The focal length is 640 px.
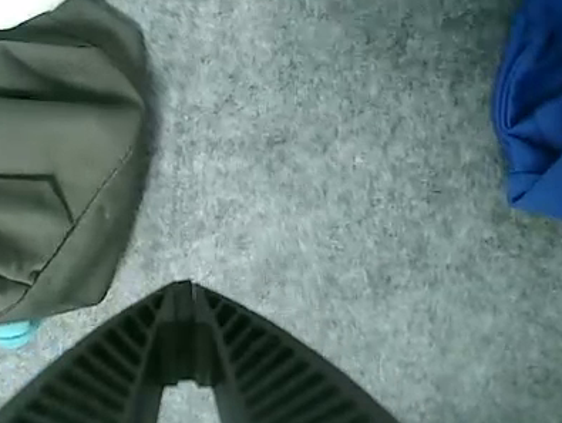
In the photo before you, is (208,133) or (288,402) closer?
(288,402)

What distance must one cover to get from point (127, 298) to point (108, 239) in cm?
3.2

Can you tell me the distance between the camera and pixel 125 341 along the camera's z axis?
0.358 ft

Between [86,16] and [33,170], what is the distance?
0.053 m

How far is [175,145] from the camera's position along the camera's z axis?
226 millimetres

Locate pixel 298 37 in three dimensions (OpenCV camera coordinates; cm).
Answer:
(0.6, -5.9, 21.8)

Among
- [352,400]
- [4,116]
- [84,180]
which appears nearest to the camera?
[352,400]

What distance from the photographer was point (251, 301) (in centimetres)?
23.9

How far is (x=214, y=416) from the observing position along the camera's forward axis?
25.0cm

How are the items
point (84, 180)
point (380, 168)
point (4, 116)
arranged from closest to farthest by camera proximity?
point (4, 116), point (84, 180), point (380, 168)

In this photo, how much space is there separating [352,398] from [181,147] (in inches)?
5.81

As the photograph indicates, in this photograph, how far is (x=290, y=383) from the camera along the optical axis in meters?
0.099

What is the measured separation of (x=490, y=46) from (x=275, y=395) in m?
0.166

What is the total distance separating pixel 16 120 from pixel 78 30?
38mm

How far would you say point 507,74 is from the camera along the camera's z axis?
0.216 meters

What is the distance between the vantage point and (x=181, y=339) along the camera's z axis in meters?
0.119

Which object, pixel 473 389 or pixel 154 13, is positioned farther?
pixel 473 389

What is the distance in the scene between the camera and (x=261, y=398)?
9.7 centimetres

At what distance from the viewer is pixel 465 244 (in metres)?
0.239

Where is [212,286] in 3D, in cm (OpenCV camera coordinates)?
(-2.5, 2.8, 23.8)

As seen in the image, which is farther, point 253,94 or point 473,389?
point 473,389

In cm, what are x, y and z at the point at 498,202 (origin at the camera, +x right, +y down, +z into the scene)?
(7.7, -0.3, 23.6)

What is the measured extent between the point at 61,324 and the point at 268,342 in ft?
0.515
